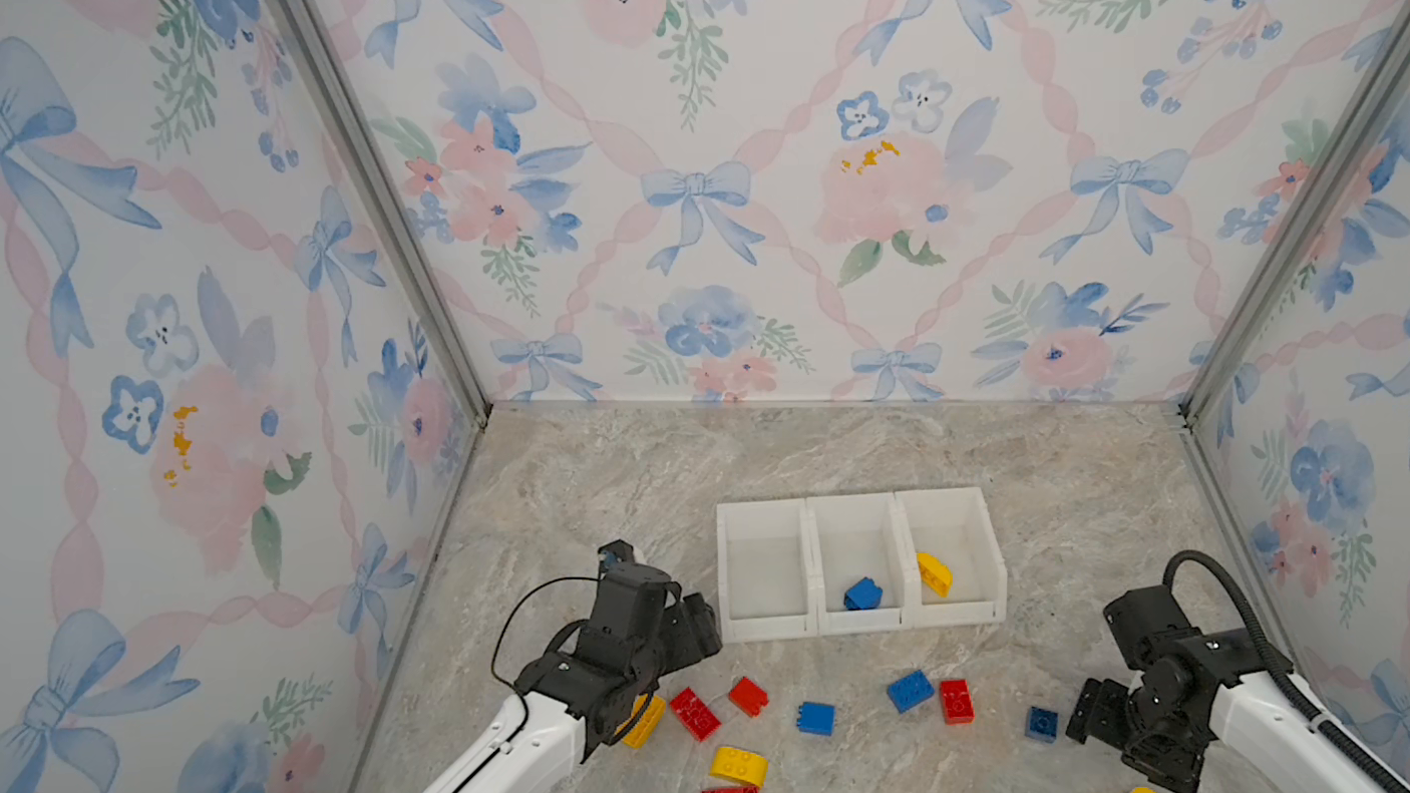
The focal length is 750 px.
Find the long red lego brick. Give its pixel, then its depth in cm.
(697, 716), 88.6 cm
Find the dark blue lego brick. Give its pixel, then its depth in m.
(1042, 725), 0.883 m
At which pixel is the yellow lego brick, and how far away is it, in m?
(751, 767), 0.858 m
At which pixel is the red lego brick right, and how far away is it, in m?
(955, 694), 0.912 m
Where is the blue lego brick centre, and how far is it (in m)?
(812, 718), 0.908 m
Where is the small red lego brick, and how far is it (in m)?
(744, 693), 0.921 m
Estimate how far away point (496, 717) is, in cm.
55.7
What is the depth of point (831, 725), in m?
0.91
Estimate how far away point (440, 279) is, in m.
1.08
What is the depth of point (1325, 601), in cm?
96.8
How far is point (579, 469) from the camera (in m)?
1.15
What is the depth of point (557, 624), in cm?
98.3
